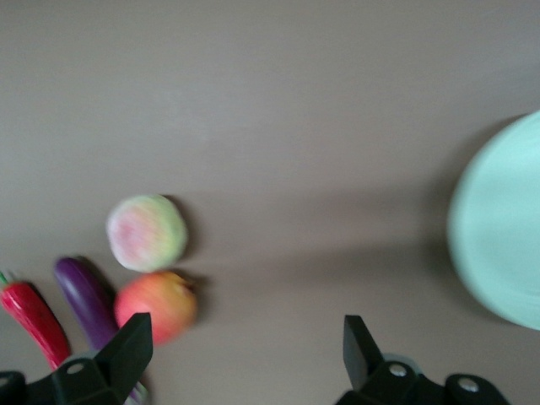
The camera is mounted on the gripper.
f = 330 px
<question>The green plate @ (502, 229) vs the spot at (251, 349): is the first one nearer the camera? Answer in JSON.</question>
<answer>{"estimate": true}</answer>
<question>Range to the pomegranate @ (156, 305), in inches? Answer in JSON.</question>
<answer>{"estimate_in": 13.0}</answer>
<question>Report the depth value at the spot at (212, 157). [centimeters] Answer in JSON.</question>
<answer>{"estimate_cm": 35.8}</answer>
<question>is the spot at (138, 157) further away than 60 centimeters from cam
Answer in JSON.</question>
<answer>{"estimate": false}</answer>
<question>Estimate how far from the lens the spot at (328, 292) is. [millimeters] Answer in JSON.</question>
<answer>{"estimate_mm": 366}</answer>
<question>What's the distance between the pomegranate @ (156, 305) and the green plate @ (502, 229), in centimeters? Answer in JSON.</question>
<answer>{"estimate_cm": 35.8}</answer>
